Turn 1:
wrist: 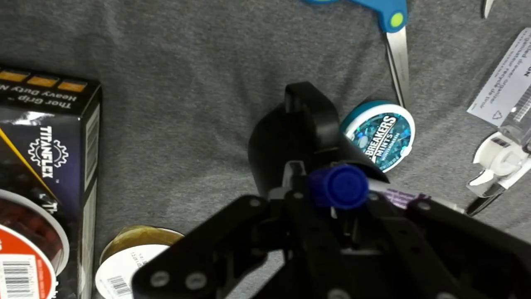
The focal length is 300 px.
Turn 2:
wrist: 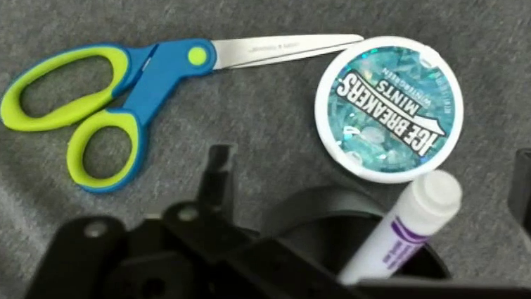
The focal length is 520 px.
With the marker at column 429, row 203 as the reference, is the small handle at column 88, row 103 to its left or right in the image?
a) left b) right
a
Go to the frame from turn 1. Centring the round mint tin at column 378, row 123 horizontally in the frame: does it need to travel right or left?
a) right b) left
b
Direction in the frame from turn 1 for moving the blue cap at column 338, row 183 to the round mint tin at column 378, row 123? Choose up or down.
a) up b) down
a
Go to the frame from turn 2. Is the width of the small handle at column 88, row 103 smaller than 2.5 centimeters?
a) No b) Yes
a
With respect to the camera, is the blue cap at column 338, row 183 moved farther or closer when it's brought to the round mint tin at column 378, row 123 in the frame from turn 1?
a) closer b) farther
b
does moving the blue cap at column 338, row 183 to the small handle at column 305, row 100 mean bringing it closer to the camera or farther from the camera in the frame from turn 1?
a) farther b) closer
a
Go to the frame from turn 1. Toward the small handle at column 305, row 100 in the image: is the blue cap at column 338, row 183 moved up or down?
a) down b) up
b
